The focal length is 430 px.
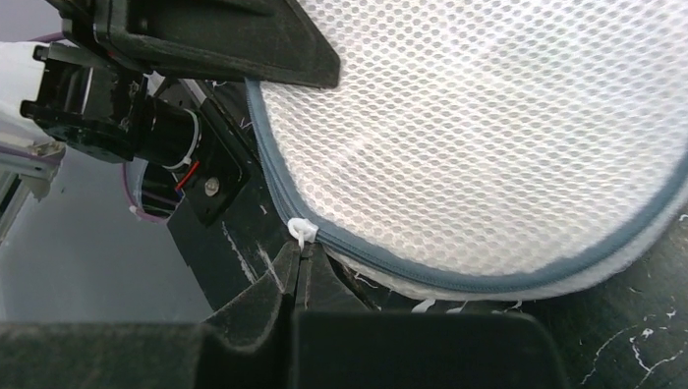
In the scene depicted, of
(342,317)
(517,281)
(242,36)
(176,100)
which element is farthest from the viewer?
(176,100)

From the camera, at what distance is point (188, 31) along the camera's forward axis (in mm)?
152

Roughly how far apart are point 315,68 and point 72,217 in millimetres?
561

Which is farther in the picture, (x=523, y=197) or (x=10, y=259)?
(x=10, y=259)

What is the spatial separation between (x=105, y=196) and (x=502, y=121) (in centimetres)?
52.9

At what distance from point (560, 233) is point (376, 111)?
2.91 inches

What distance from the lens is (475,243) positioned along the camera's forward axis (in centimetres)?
13.9

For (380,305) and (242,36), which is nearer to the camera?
(242,36)

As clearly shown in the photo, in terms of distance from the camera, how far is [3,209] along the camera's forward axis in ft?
2.444

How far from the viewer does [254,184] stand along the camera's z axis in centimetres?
38.6

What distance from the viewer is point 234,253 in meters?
0.377

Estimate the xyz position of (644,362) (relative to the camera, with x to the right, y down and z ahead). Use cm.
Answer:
(14.3, 8.0, 20.6)

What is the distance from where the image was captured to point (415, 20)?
16.1 cm

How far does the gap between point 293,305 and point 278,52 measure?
0.351 feet

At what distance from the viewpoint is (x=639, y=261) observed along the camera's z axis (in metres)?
0.216

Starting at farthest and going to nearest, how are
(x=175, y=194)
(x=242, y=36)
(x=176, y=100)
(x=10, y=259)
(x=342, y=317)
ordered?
(x=10, y=259), (x=176, y=100), (x=175, y=194), (x=242, y=36), (x=342, y=317)

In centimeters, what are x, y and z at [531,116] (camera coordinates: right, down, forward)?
(6.3, -2.6, 14.6)

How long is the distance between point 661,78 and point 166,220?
1.400 ft

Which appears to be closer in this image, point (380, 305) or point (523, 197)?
point (523, 197)

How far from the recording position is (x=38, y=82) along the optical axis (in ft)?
1.035

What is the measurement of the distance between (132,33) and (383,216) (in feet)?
0.340

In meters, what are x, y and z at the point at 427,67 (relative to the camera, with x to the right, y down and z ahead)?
(0.030, -0.046, 0.157)

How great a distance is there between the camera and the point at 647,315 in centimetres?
20.9
